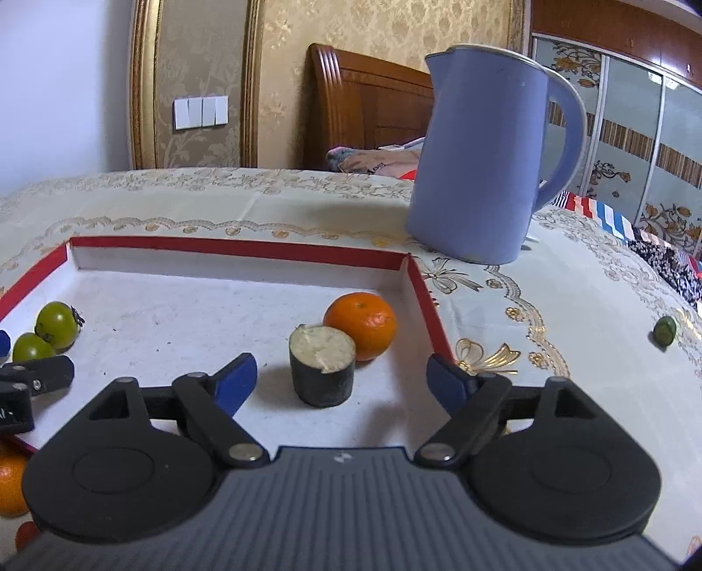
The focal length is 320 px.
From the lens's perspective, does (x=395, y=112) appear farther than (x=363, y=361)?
Yes

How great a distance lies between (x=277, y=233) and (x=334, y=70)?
1.002 m

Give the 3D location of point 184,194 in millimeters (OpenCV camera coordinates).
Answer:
(-233, -124, 438)

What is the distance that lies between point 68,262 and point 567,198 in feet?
7.610

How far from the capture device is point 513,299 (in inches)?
10.89

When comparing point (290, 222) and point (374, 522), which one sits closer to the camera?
point (374, 522)

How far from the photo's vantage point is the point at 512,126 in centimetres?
27.3

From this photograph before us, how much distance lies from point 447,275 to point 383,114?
1.194 m

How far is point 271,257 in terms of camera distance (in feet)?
0.824

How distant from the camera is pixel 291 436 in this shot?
0.492 feet

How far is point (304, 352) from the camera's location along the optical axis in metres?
0.156

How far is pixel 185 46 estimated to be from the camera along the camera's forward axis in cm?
68.6

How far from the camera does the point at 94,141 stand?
0.695 m

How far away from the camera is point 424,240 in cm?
36.1

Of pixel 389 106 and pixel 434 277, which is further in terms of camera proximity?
pixel 389 106

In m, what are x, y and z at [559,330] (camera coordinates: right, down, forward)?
(0.193, 0.046, 0.240)

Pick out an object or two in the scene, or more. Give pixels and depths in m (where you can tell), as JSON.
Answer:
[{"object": "blue kettle", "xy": [487, 154], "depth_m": 0.291}, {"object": "red-rimmed white tray", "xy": [246, 249], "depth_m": 0.249}, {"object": "orange", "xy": [361, 325], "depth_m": 0.184}, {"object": "dark cut fruit stump", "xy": [323, 371], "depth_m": 0.150}, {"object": "small green fruit", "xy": [665, 333]}]

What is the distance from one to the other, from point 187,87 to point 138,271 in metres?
0.794
